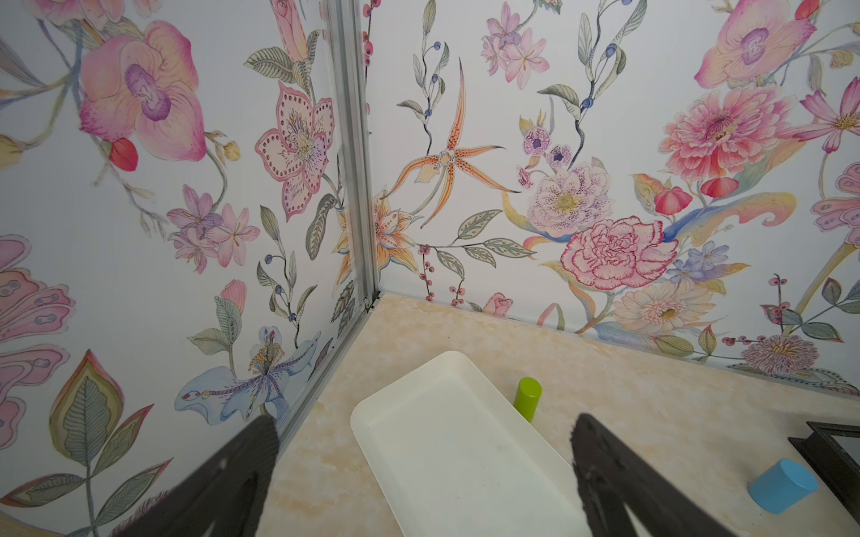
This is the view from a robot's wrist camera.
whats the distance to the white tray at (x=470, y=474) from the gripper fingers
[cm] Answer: 33.7 centimetres
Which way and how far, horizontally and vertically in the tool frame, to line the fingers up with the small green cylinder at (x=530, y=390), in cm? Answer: Right: 13.7 centimetres, down: 23.3 centimetres
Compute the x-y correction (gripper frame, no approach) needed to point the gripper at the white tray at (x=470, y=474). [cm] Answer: Right: 5.4 centimetres, down: 29.4 centimetres
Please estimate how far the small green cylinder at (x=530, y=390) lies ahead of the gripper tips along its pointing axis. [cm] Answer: 22.0 centimetres
